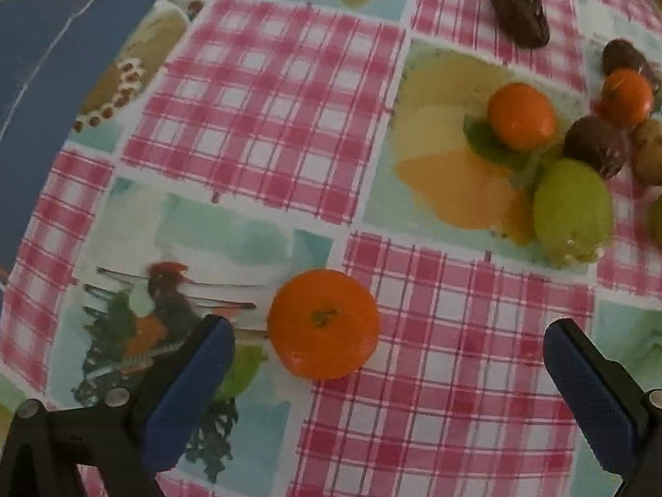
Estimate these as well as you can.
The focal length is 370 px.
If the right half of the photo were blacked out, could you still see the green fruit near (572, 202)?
no
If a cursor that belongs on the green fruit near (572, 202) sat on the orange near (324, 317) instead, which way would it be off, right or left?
left
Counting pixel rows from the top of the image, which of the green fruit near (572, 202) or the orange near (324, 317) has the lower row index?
the green fruit
